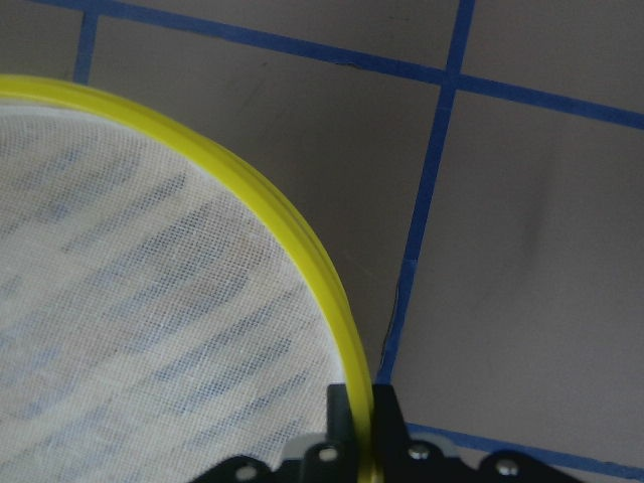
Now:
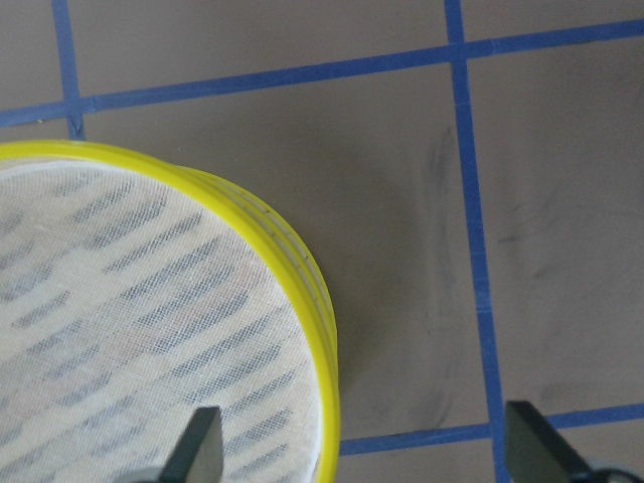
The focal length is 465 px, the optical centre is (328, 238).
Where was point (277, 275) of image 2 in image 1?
moved
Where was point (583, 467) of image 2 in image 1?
on the gripper
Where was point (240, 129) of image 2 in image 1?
out of view
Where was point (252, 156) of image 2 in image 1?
out of view
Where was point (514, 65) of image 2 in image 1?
[139, 36]
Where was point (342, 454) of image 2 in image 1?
out of view
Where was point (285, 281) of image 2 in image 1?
moved
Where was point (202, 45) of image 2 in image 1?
out of view
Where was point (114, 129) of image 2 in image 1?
out of view
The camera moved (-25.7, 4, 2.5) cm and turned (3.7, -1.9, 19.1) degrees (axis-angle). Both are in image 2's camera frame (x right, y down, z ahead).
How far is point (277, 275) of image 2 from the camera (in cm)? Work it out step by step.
In image 1: it moved, so can't triangulate
Depth: about 16.7 cm
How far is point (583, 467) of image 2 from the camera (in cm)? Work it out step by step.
In image 1: it moves with the camera, so can't triangulate
Depth: about 11.0 cm
